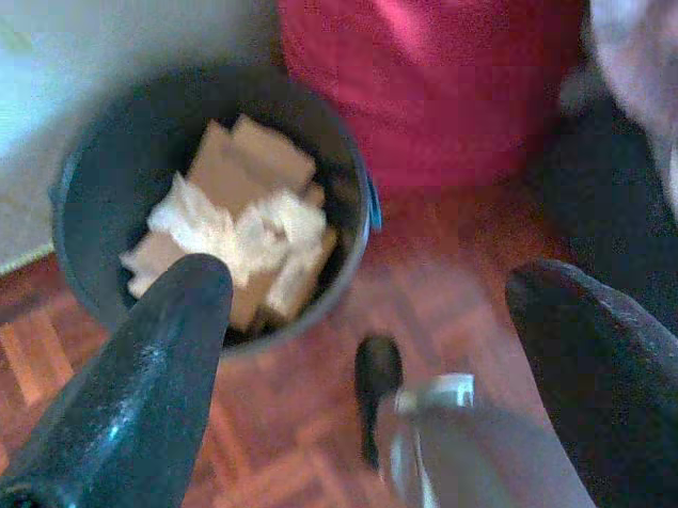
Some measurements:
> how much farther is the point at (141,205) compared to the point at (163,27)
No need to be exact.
87 mm
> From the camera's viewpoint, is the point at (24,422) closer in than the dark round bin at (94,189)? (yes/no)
no
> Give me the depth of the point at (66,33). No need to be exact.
373 mm
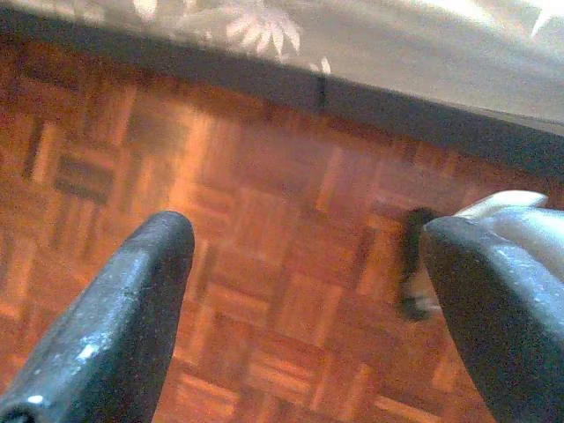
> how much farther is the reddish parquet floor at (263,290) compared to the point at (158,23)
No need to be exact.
284 mm
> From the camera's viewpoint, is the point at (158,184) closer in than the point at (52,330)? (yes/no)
no
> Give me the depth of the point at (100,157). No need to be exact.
705 mm
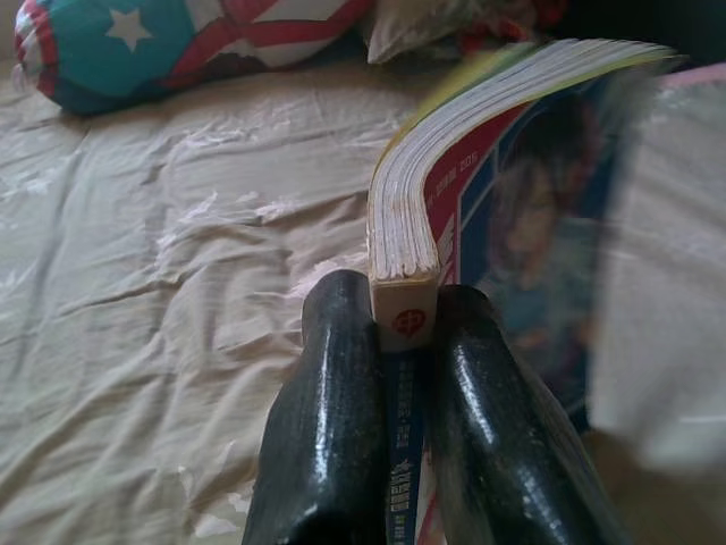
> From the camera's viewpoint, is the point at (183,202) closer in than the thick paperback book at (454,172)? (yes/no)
no
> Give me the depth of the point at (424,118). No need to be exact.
106 mm
